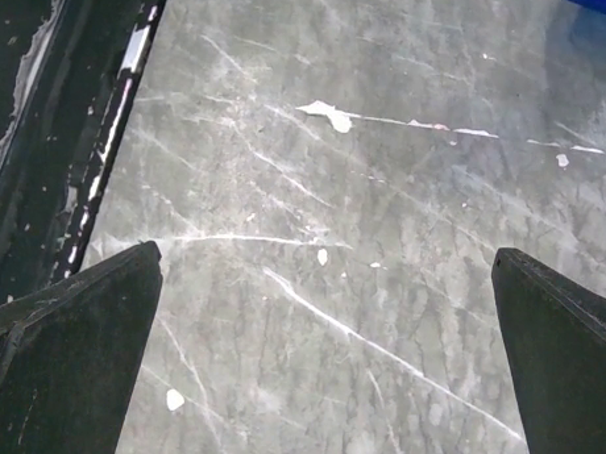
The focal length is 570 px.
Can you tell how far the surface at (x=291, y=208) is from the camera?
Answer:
Around 0.322 metres.
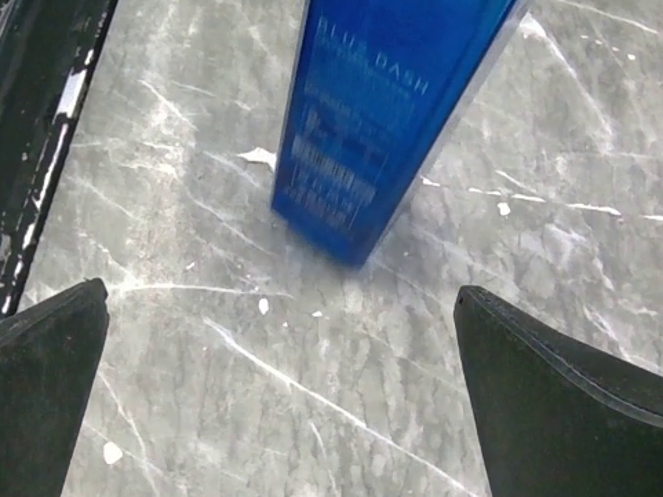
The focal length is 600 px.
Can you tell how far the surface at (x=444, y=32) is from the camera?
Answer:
Around 0.170 metres.
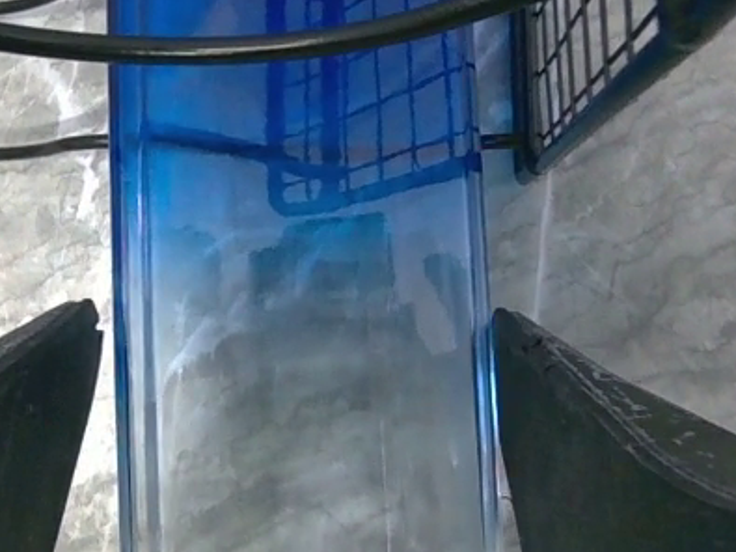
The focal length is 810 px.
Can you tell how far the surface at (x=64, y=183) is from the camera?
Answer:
Around 0.201 metres.
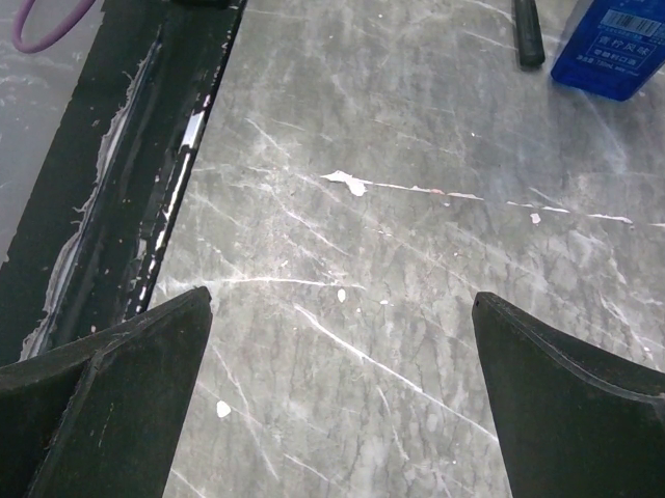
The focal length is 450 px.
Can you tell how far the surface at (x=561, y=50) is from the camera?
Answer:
Around 0.305 metres.
